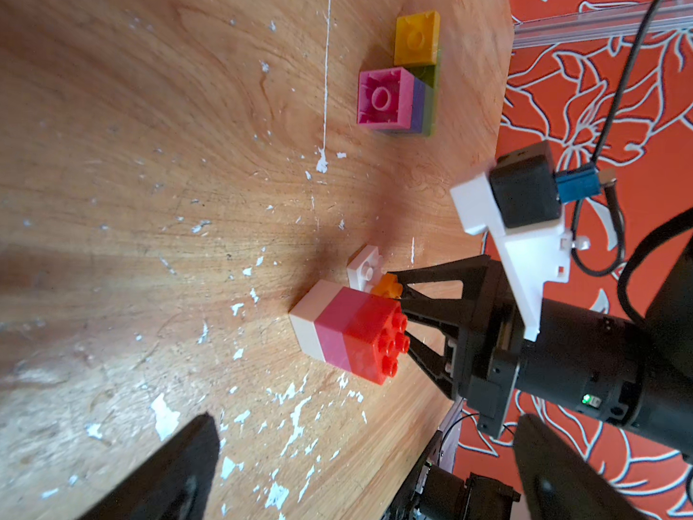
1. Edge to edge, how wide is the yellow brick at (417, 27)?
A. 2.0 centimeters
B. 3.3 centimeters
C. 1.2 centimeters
B
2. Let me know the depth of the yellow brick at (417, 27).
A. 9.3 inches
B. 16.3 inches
A
